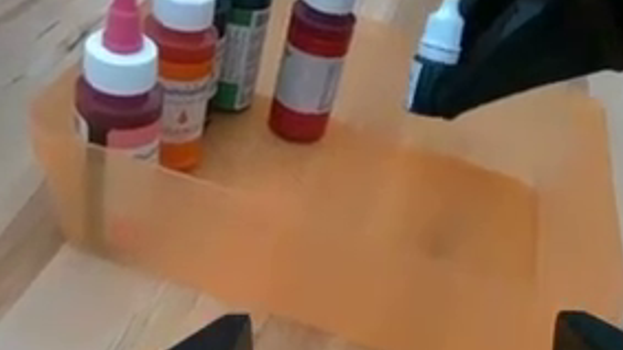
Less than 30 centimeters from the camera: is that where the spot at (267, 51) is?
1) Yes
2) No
2

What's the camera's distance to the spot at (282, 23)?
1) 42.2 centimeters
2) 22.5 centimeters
1

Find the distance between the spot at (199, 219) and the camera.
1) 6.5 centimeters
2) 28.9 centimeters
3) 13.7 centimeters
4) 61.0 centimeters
2

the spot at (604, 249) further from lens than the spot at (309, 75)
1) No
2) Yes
1

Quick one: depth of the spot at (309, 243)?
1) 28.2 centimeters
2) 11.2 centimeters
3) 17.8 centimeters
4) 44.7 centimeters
1

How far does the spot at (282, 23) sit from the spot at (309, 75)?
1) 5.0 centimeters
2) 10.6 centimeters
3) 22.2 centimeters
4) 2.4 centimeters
1

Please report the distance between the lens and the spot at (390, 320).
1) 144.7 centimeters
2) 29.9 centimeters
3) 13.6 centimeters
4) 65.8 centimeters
2

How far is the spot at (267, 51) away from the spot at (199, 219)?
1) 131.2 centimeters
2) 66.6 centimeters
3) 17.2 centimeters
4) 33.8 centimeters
3

